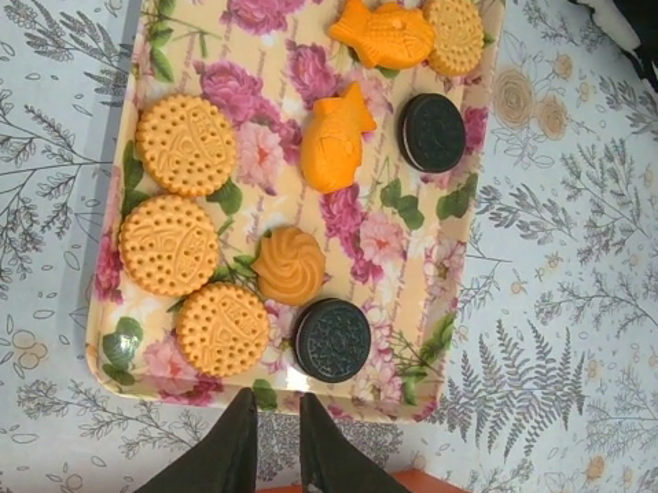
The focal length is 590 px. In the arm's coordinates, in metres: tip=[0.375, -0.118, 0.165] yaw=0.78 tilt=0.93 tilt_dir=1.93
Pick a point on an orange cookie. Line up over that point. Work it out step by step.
Orange cookie: pixel (171, 247)
Going straight down, the gripper lands at: (130, 349)
Offset right in the image ≈ 0.017 m
Offset up in the image ≈ 0.050 m
Image right, in the arm's axes = (cos(yaw), sin(yaw)) = (cos(0.78), sin(0.78)) = (0.711, 0.703)
Image up, in the arm's axes = (-sin(yaw), cos(yaw)) = (-0.703, 0.711)
Move = offset right × image right + offset up × image up = 0.017 × (0.711, 0.703) + 0.050 × (-0.703, 0.711) = (-0.023, 0.048) m
Goal = tip + move = (0.375, -0.118) + (-0.023, 0.048) = (0.352, -0.070) m
Distance to move = √((-0.023)² + 0.048²) = 0.053 m
Lined up before the move (within 0.02 m)? 0.053 ≥ 0.02, so no
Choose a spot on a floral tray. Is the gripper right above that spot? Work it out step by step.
Floral tray: pixel (235, 46)
Going straight down, the gripper lands at: (130, 349)
Offset right in the image ≈ 0.053 m
Offset up in the image ≈ 0.153 m
Image right, in the arm's axes = (cos(yaw), sin(yaw)) = (cos(0.78), sin(0.78)) = (0.711, 0.703)
Image up, in the arm's axes = (-sin(yaw), cos(yaw)) = (-0.703, 0.711)
Move = offset right × image right + offset up × image up = 0.053 × (0.711, 0.703) + 0.153 × (-0.703, 0.711) = (-0.070, 0.146) m
Goal = tip + move = (0.375, -0.118) + (-0.070, 0.146) = (0.305, 0.028) m
Distance to move = √((-0.070)² + 0.146²) = 0.162 m
Lined up (within 0.02 m)? 0.162 ≥ 0.02, so no
